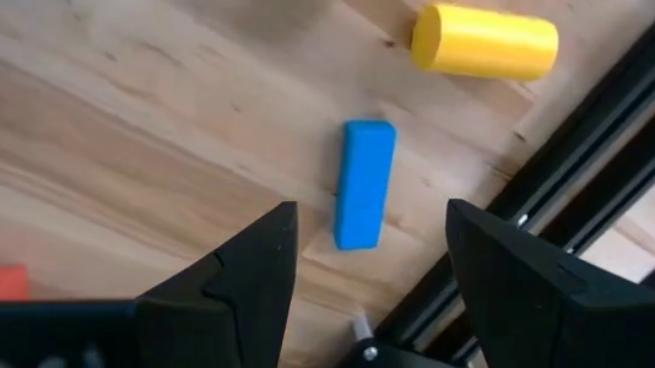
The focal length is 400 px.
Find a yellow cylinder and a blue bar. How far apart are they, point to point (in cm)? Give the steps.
Yellow cylinder: pixel (486, 42), depth ≈ 17.6 cm
Blue bar: pixel (366, 183), depth ≈ 21.5 cm
Offset in the image plane ≈ 8.3 cm
Depth offset = 21.5 − 17.6 = 3.9 cm
Straight-line distance = √(offset in the image plane² + depth offset²) = √(8.3² + 3.9²) = 9.2 cm
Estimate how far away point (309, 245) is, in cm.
24.4
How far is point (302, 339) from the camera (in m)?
0.280
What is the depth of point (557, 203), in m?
0.266
